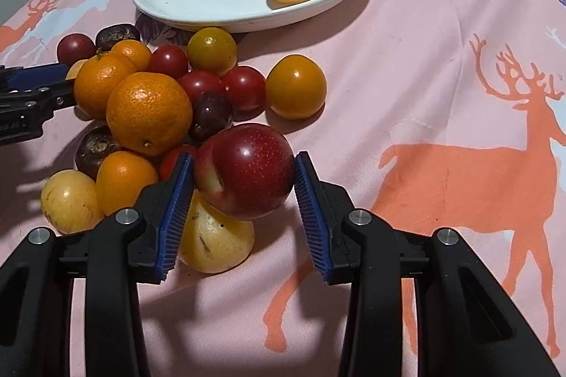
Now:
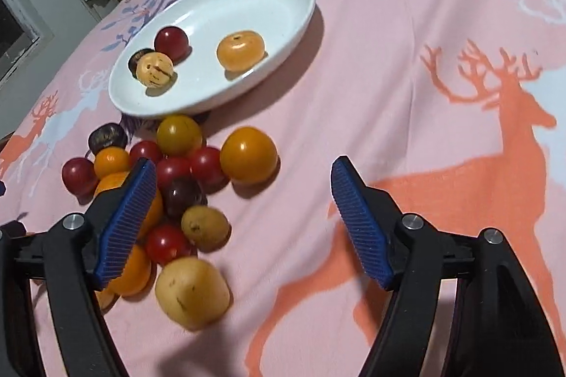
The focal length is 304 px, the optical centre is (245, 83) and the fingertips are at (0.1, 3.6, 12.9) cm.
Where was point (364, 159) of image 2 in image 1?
[414, 118]
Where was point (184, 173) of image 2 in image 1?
[217, 90]
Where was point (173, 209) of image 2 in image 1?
[203, 128]
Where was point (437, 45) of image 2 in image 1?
[483, 38]
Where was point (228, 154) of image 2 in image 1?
[278, 80]
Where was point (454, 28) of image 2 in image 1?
[495, 30]
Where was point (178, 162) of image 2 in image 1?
[208, 77]
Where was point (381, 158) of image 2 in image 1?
[427, 122]
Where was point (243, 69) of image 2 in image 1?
[291, 1]
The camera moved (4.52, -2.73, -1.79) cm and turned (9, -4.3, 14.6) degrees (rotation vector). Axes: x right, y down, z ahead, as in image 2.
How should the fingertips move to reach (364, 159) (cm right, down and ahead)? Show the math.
Match in image 1: (414, 118)
Lens distortion: too large to triangulate
Depth: about 16.5 cm
Right of the camera: about 7.0 cm
Down from the camera: about 4.5 cm
Offset = (right, down, depth) - fingertips = (7.0, 4.5, 16.5) - (0.1, 3.6, 12.9) = (6.9, 0.9, 3.6) cm
Between the fingers? no
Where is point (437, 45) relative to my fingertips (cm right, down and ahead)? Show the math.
Match in image 1: (483, 38)
Lens distortion: too large to triangulate
Depth: about 19.5 cm
Right of the camera: about 14.5 cm
Down from the camera: about -2.8 cm
Offset = (right, down, depth) - fingertips = (14.5, -2.8, 19.5) - (0.1, 3.6, 12.9) = (14.4, -6.4, 6.6) cm
Between the fingers? no
